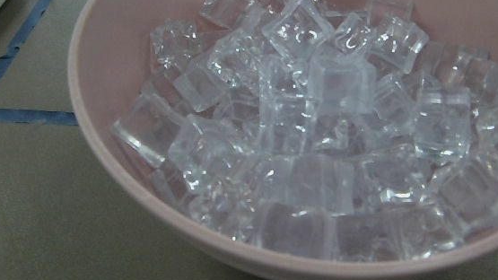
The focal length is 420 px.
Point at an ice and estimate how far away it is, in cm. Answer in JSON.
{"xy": [441, 135], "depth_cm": 17.0}
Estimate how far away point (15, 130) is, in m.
0.246
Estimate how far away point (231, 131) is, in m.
0.167
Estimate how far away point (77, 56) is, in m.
0.152
